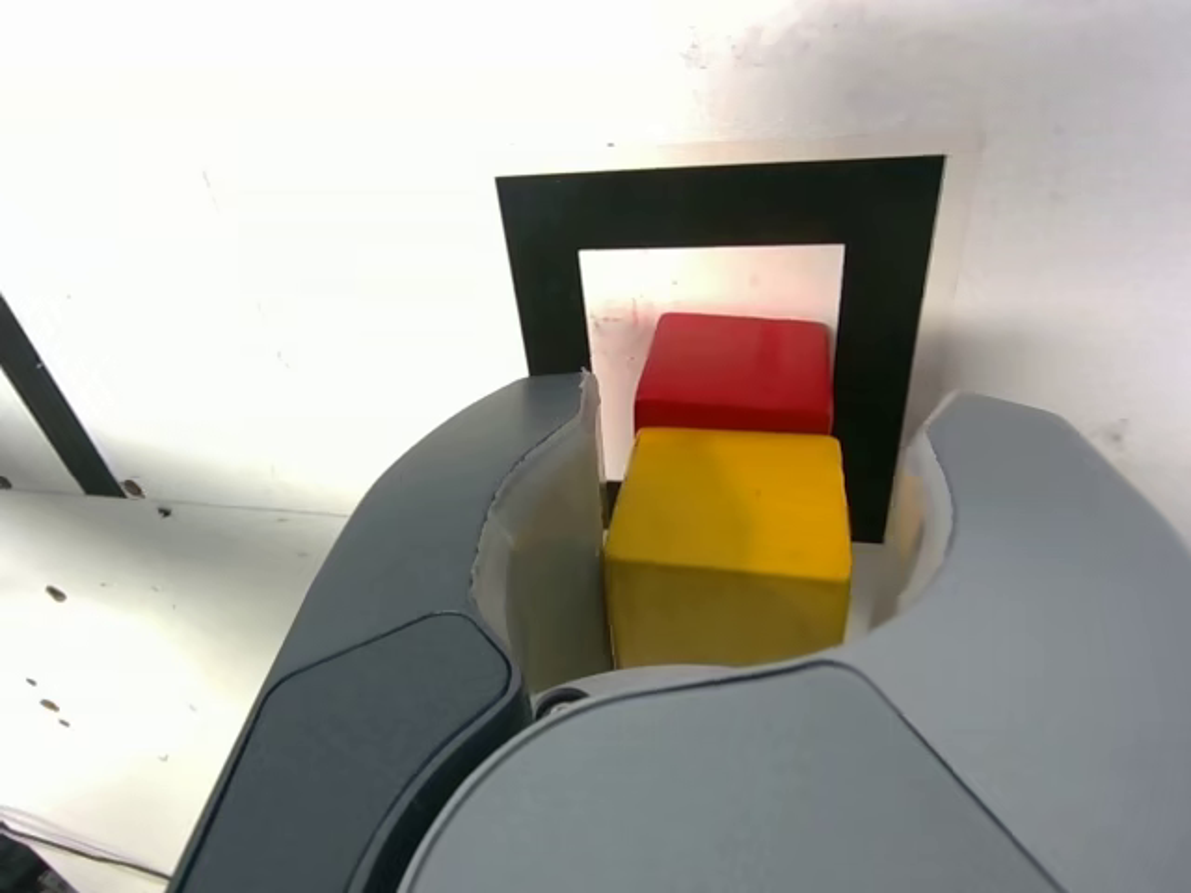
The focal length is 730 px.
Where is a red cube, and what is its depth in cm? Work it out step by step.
Pixel: (736, 373)
Opposite edges: (643, 371), (831, 375)
Apparent size = √((831 - 643)² + (375 - 371)²) = 188 px
True size ≈ 4.0 cm
Depth = focal length · true size / apparent size = 730 · 4.0 / 188 = 15.5 cm
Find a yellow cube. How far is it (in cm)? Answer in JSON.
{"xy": [732, 544], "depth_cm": 12.0}
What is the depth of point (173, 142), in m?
0.18
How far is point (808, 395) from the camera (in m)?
0.15
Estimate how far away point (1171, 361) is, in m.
0.16
